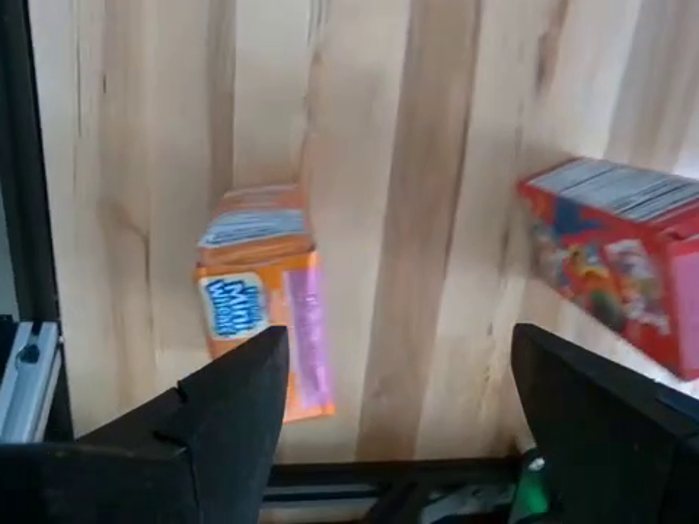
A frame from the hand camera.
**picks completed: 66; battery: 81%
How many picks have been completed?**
66 picks

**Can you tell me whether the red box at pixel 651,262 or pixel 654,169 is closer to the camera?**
The red box at pixel 651,262

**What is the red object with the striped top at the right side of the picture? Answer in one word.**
Box

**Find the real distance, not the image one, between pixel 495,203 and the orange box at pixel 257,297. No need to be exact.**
19 cm

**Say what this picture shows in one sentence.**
A robot gripper's black fingers are held over a wooden surface with two colorful packages on it.

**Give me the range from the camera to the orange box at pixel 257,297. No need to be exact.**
16 cm

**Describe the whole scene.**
A wooden surface with light and darker strips is seen from above, with an orange package on the left and a red box on the right. Two black gripper fingers reach in from the bottom corners. Dark framing runs along the left and bottom edges of the wood.

